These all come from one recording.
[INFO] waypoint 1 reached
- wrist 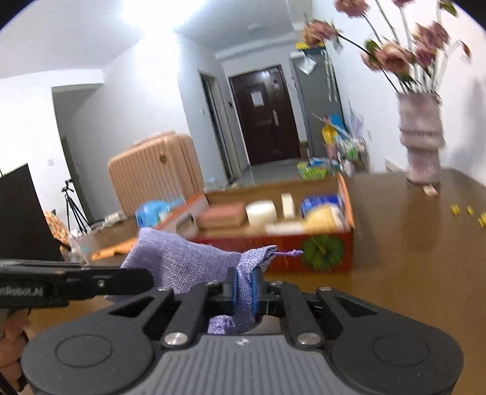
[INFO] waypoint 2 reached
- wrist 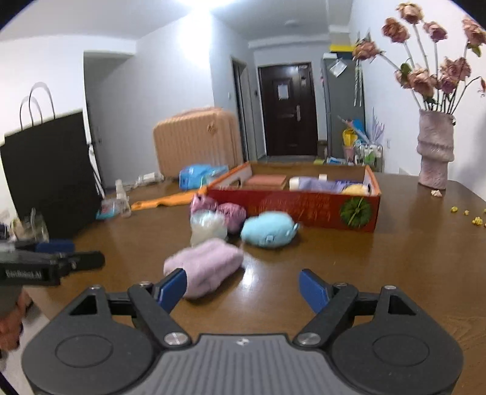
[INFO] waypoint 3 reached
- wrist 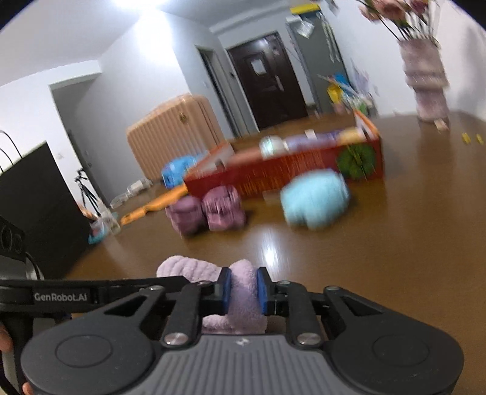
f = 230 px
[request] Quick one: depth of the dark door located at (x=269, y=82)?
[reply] 13.4 feet
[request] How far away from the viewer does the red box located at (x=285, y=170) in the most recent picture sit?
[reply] 1.0 feet
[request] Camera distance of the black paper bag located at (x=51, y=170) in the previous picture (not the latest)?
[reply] 1.4 feet
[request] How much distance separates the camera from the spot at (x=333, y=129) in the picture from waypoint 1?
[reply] 8.0 feet
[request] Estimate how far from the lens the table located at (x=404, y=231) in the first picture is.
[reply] 1.0 feet
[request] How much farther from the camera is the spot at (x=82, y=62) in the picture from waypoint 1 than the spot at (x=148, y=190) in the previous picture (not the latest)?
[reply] 4.2 feet
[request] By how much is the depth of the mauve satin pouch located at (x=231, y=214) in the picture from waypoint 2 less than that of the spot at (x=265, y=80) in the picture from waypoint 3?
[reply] 12.1 feet
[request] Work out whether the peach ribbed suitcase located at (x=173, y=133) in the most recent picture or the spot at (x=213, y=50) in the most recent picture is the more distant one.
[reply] The spot at (x=213, y=50) in the most recent picture
